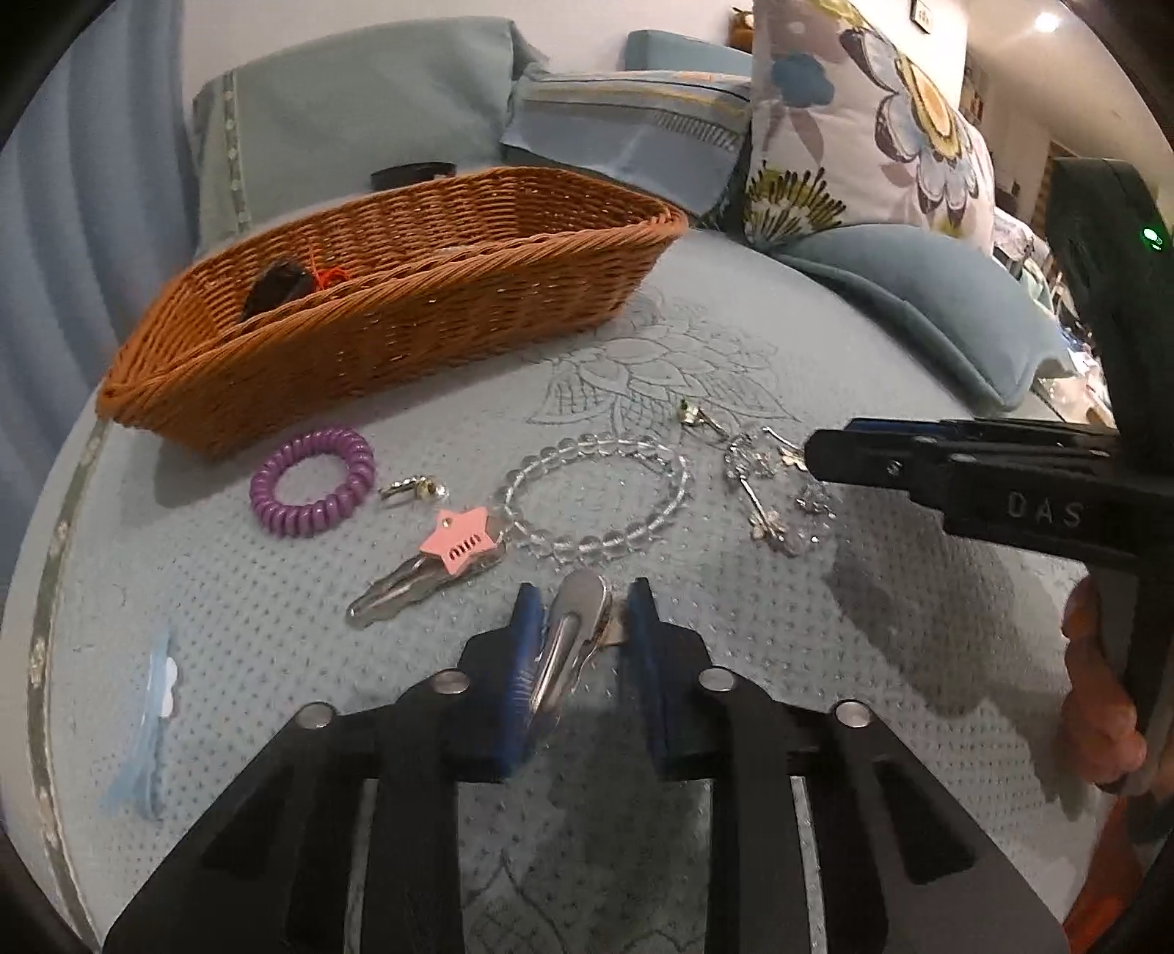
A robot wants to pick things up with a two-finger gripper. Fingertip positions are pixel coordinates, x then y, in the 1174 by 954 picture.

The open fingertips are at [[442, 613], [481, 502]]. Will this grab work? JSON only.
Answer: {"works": true}

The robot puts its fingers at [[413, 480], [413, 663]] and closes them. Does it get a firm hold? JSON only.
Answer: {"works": false, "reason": "slips"}

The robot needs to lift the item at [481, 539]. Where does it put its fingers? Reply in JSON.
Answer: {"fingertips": [[451, 473], [473, 655]]}

